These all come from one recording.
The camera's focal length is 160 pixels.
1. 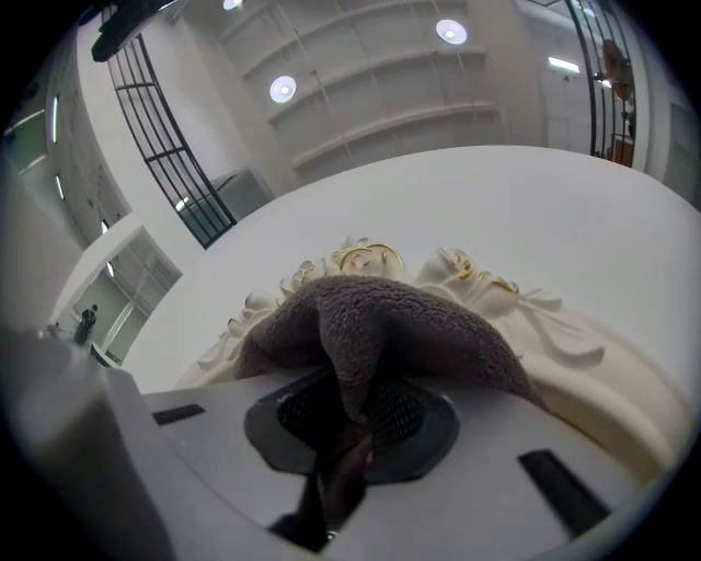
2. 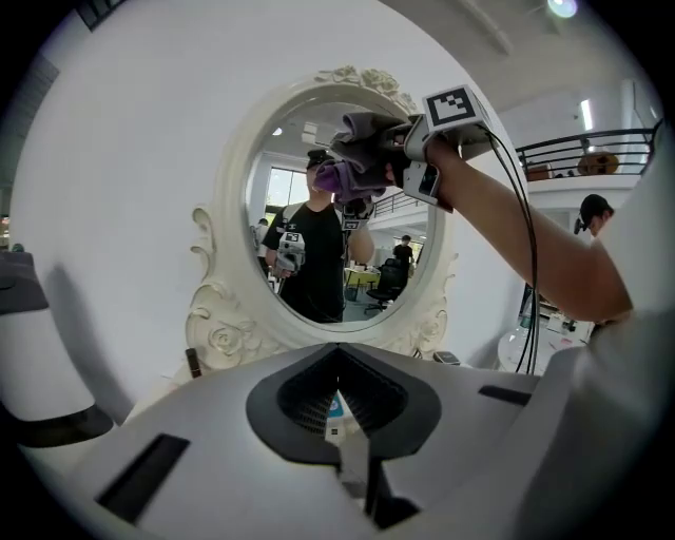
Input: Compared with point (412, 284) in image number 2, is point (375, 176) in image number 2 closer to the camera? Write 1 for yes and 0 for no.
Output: 1
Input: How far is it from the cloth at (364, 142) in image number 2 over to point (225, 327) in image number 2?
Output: roughly 40.1 centimeters
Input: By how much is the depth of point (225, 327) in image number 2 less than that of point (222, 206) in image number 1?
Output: 194.8 centimeters
